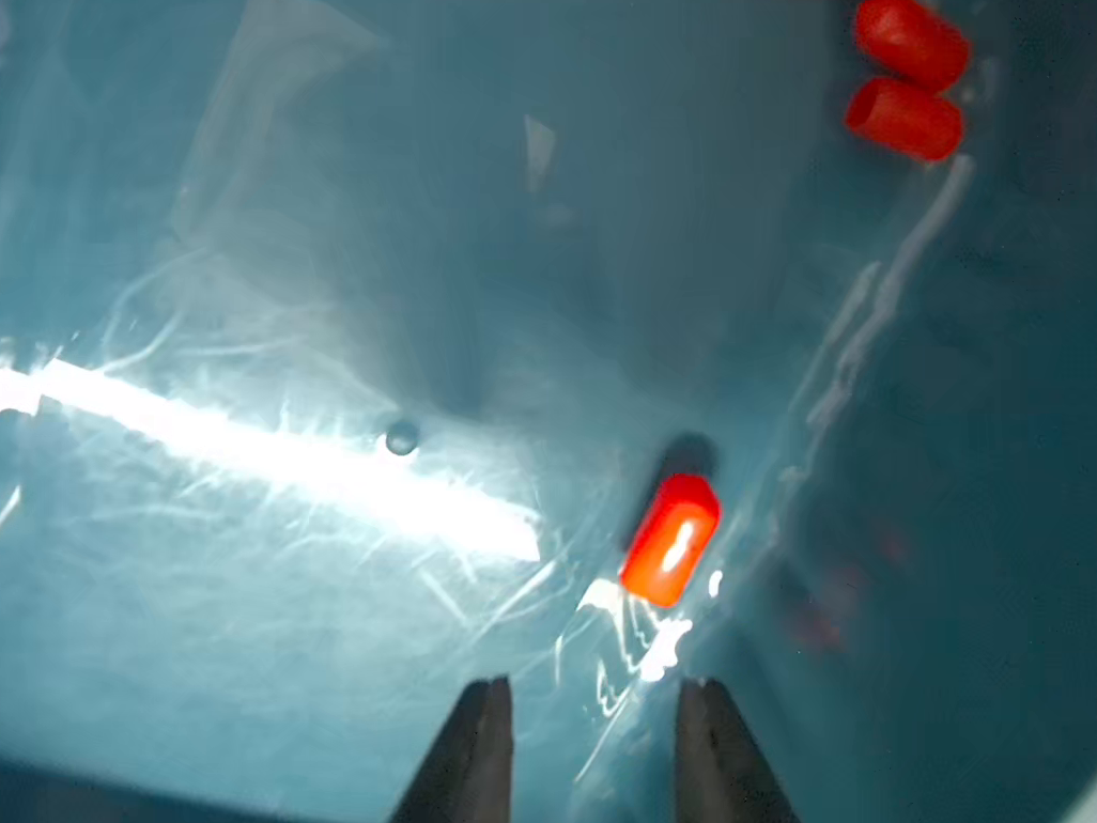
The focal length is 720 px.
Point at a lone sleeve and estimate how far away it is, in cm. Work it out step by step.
Location: (671, 539)
Edge pixels: (642, 601), (704, 477)
Apparent size = √((704 − 642)² + (601 − 477)²) = 139 px
Physical size ≈ 2.4 cm
Distance from the camera = focal length × physical size ÷ apparent size = 720 × 2.4 ÷ 139 = 12.4 cm
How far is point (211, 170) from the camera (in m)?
0.105
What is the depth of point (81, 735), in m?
0.130
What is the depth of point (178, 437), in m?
0.117
